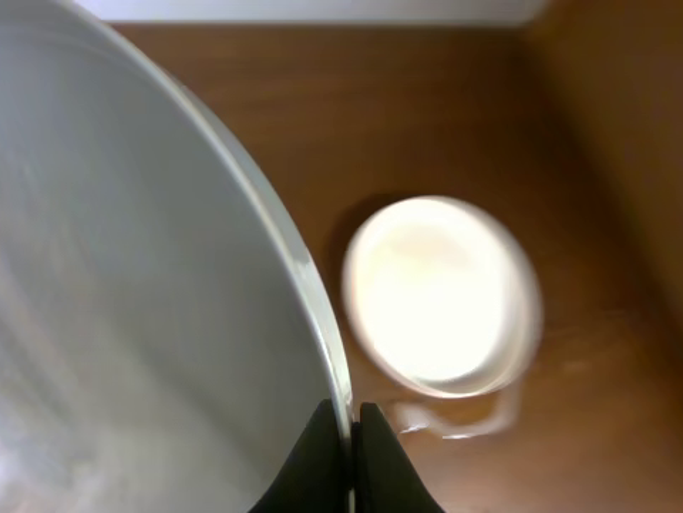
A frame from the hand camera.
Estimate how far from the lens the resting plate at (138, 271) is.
It's 11.1 centimeters away.
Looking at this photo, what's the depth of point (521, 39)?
I'd say 67.5 centimeters.
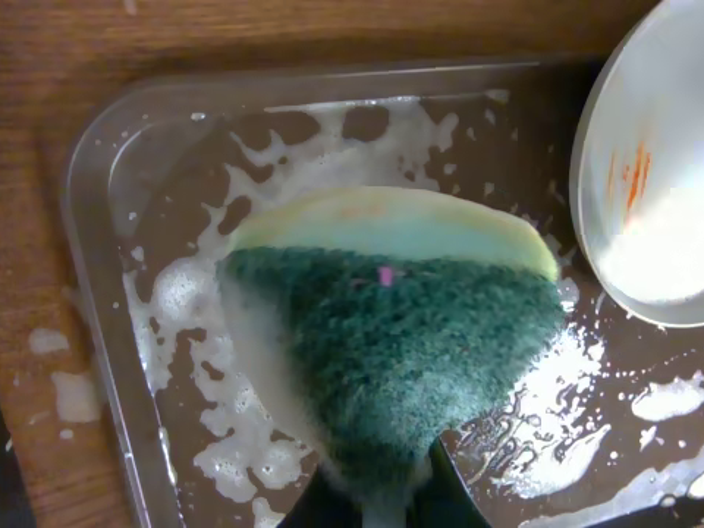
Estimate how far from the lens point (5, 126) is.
It's 20.3 centimeters away.
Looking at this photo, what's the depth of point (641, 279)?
I'd say 26.1 centimeters.
